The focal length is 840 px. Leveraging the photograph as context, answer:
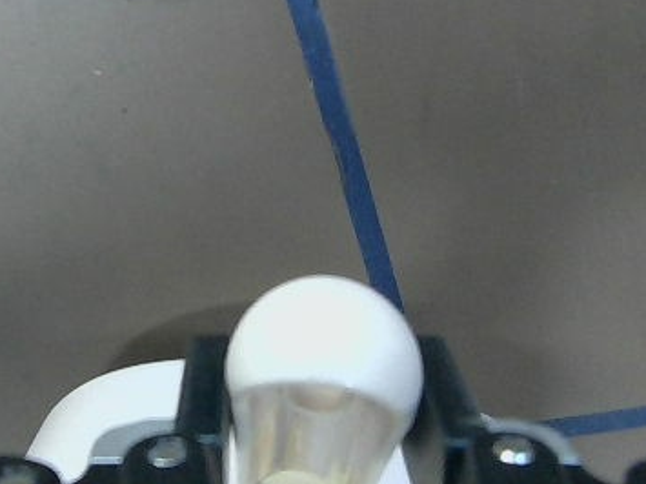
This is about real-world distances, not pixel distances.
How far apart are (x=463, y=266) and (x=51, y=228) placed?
6.12 inches

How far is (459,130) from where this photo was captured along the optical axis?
0.29m

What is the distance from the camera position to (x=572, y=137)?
0.29 meters

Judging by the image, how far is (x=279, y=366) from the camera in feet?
0.46

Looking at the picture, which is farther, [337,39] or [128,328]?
[128,328]

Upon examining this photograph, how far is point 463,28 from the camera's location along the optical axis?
274 mm

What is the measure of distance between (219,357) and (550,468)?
0.06 m

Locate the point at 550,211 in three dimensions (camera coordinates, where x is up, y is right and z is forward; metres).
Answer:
(0.011, 0.079, 0.303)

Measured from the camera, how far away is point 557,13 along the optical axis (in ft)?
0.89

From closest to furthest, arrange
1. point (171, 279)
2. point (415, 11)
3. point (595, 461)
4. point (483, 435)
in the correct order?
point (483, 435) → point (415, 11) → point (171, 279) → point (595, 461)

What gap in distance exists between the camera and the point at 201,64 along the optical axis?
11.16 inches

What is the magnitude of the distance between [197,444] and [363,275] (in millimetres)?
214

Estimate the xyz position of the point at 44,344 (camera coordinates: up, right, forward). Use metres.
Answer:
(-0.042, -0.114, 0.341)

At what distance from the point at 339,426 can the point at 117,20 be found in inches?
7.24

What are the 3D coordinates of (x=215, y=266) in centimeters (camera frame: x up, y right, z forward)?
(-0.9, -4.1, 32.0)

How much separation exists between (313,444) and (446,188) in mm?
164

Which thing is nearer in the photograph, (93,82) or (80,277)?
(93,82)

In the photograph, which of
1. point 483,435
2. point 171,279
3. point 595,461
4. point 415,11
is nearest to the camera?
point 483,435

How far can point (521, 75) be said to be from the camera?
281 millimetres

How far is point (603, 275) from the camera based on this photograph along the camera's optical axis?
1.026ft

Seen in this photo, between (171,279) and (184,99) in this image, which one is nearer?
(184,99)

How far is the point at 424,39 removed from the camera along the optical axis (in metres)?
0.28
